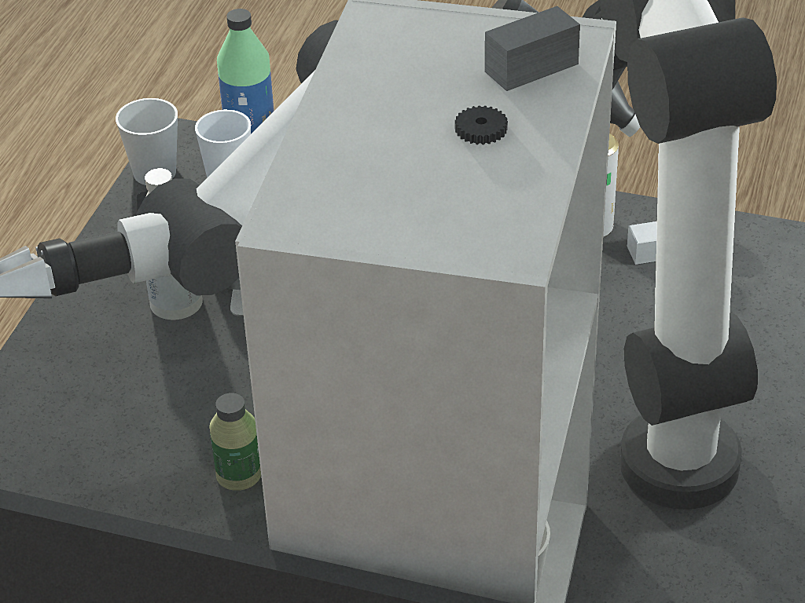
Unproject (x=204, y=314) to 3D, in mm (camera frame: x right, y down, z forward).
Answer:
(-235, 15, 2195)

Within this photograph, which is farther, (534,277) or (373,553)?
(373,553)

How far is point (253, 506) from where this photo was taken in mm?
1965

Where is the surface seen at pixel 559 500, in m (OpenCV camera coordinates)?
(0.165, 0.209, 1.944)

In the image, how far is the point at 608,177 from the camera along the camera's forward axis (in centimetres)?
221.6

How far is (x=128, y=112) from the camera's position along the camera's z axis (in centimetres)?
236.8

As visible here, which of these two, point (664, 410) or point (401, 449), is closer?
point (401, 449)

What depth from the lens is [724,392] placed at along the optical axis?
73.19 inches

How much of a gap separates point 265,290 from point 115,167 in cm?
218.9

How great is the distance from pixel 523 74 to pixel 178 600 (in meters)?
0.547

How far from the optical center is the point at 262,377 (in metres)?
1.431

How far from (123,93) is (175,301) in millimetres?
1593

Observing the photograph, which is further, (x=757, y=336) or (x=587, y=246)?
(x=757, y=336)

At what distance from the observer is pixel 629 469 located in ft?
6.410

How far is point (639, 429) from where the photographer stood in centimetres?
198.7

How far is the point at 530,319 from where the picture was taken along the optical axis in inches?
52.25

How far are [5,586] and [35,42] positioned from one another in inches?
91.41

